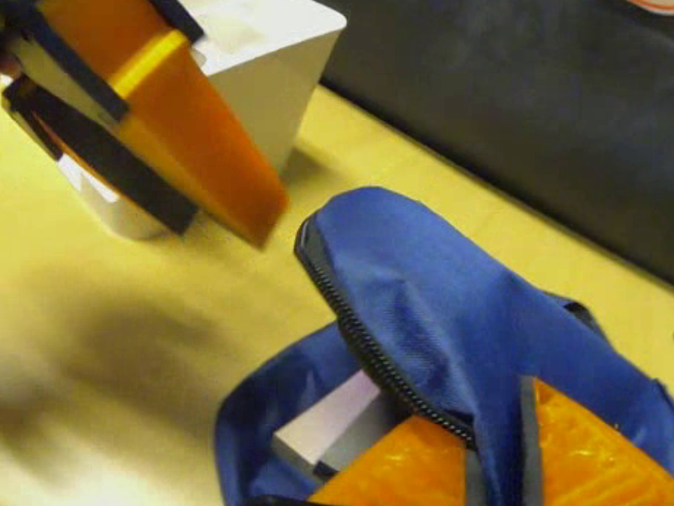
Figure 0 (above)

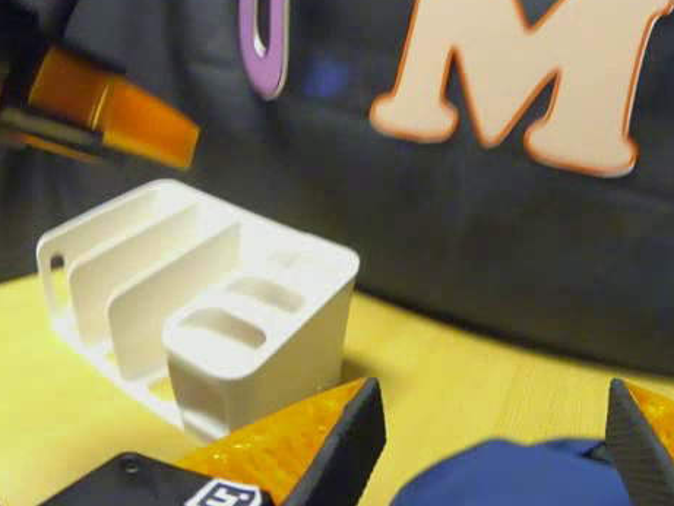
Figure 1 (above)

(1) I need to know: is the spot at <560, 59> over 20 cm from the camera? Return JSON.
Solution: {"result": true}
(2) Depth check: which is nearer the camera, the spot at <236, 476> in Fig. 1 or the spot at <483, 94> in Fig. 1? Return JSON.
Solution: {"result": "spot at <236, 476> in Fig. 1"}
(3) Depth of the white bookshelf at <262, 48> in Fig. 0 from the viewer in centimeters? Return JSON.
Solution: {"result_cm": 32.4}
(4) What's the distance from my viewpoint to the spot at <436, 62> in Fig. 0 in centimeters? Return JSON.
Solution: {"result_cm": 55.4}
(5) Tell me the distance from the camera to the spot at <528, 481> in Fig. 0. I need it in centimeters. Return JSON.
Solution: {"result_cm": 8.2}
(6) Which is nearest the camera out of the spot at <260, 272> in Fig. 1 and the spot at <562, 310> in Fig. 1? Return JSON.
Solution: {"result": "spot at <260, 272> in Fig. 1"}
